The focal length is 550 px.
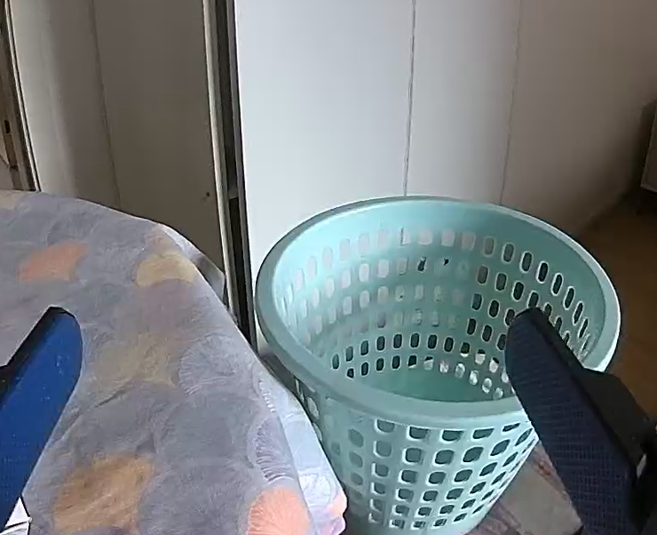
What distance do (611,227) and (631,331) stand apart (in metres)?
0.583

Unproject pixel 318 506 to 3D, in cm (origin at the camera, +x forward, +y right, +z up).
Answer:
(37.5, -0.5, -17.6)

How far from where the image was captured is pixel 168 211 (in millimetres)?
981

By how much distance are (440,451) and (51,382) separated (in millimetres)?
282

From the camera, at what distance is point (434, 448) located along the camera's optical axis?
0.331 metres

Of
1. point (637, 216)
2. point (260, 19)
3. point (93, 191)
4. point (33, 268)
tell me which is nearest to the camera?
point (33, 268)

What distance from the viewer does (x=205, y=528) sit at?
224 mm

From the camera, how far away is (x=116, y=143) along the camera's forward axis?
1.137 metres

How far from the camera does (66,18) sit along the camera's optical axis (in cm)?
97.0

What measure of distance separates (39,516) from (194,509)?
0.076m

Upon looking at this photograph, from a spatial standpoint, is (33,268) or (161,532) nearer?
(161,532)

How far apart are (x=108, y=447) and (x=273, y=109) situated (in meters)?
0.552

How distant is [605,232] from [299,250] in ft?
5.391

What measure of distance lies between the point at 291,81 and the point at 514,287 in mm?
416

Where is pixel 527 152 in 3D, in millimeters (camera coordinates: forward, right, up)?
(1277, 498, 271)

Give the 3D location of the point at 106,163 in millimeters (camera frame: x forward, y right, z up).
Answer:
(1190, -518, 232)

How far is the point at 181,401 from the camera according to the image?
0.931ft

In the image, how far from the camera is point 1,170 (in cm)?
233.7

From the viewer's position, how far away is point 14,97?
3.297 feet

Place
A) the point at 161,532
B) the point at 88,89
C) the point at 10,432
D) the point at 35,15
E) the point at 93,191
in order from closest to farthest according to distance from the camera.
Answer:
the point at 10,432
the point at 161,532
the point at 35,15
the point at 88,89
the point at 93,191

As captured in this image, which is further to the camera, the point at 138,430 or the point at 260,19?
the point at 260,19

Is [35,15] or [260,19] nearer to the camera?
[260,19]

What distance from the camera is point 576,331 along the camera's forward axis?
406mm
